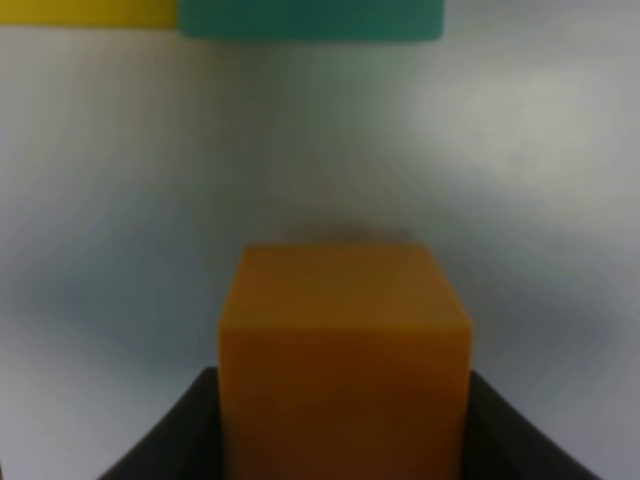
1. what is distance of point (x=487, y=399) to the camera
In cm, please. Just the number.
10.0
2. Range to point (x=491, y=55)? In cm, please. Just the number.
13.4
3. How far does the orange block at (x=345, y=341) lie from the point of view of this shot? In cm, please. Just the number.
9.6
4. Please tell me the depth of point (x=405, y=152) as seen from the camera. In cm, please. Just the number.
14.2
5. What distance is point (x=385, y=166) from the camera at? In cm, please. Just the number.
14.3
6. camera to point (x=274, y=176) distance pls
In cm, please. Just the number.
14.5
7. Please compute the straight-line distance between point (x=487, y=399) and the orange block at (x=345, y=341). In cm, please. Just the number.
2.6
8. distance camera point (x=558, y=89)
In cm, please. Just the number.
13.6
